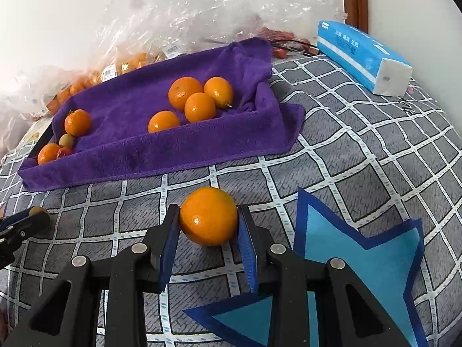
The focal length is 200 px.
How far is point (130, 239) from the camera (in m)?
0.136
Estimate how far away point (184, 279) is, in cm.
10.6
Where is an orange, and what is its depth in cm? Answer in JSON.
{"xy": [208, 215], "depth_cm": 10.1}
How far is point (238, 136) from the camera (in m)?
0.156
